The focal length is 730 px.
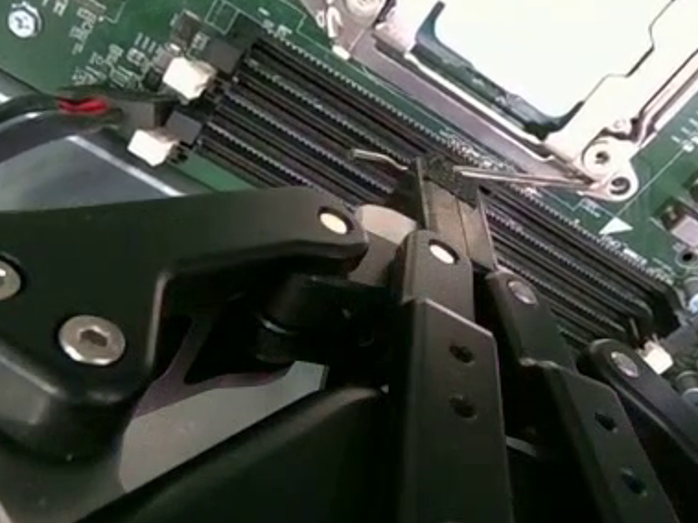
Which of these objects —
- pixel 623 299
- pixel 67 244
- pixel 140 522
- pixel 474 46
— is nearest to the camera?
pixel 140 522

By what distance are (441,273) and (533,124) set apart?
0.075 metres

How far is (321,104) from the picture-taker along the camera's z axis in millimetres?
179

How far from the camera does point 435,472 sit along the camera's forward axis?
0.074m

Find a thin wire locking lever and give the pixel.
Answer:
(389, 155)

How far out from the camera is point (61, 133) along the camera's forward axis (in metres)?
0.148

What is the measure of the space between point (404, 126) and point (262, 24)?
0.042m

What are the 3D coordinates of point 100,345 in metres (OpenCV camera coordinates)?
(-0.025, 0.008, 0.075)

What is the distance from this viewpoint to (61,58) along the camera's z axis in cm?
18.1

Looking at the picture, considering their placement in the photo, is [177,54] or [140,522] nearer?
[140,522]

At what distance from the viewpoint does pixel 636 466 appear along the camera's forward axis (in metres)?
0.089

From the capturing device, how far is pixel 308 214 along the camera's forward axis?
0.374 feet

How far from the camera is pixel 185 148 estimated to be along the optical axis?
17.5cm

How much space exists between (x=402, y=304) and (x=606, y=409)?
31 mm

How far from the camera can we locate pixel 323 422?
84mm

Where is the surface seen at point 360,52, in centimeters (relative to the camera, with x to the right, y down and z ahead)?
(0.3, -4.8, 16.8)

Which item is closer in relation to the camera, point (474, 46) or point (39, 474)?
point (39, 474)
